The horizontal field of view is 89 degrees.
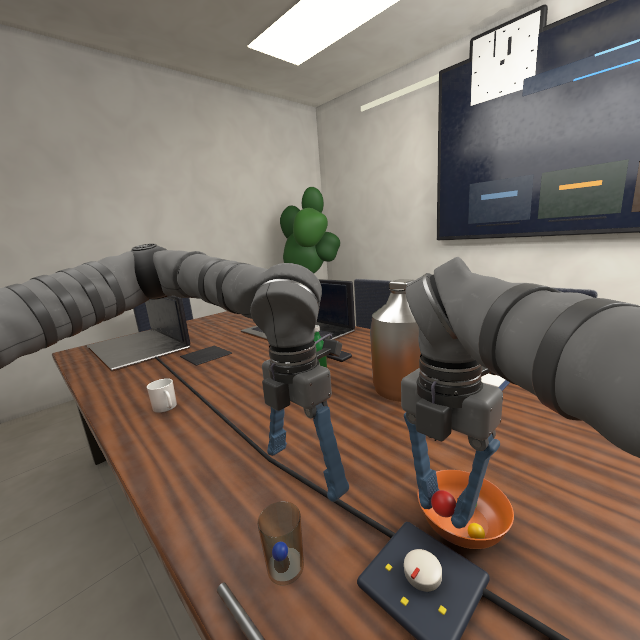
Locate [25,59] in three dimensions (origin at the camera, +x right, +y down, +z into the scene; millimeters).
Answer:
(-2289, -2024, 2543)

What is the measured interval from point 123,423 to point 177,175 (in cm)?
307.3

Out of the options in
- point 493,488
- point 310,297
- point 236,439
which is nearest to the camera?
point 310,297

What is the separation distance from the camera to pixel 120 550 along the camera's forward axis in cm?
149.5

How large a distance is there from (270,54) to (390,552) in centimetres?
388.5

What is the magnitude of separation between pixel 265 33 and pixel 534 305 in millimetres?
3550

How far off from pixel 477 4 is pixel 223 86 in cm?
254.2

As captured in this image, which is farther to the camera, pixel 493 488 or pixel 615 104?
pixel 615 104

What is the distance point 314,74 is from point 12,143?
2.882m

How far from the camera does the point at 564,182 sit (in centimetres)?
272.2

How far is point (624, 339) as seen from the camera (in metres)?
0.161

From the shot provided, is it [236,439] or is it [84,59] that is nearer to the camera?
[236,439]

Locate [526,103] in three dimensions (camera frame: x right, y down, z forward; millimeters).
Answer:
(1755, -1840, 2781)

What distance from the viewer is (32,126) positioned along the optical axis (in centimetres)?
262.0

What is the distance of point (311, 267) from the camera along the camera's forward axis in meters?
3.824

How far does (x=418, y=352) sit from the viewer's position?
105.7 cm

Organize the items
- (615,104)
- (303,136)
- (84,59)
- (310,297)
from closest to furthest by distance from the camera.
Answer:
1. (310,297)
2. (615,104)
3. (84,59)
4. (303,136)

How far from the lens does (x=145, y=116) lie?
3.152 m

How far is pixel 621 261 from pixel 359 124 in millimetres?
3142

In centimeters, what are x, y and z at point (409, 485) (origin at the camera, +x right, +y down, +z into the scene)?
(20.7, 38.2, 75.5)

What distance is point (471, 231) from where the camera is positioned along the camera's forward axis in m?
3.342

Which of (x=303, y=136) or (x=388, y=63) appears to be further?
(x=303, y=136)

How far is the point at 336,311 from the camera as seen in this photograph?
1946 millimetres
